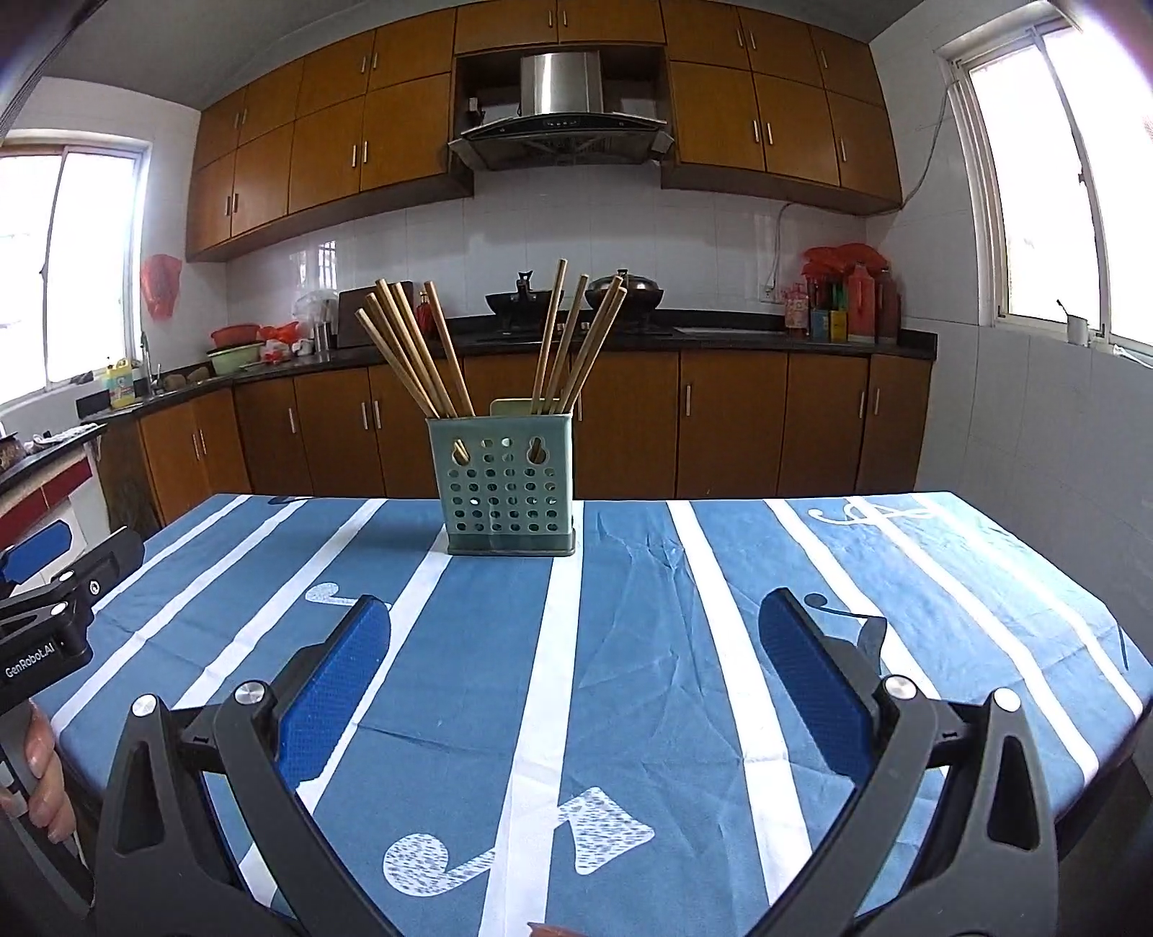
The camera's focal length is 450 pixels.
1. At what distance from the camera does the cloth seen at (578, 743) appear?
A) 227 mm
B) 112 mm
A)
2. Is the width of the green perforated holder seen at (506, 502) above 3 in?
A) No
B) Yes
B)
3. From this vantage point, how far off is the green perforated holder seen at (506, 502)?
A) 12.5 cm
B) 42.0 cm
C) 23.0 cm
B)
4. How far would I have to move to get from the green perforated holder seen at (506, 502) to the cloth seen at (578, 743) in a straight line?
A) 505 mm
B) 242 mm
B)
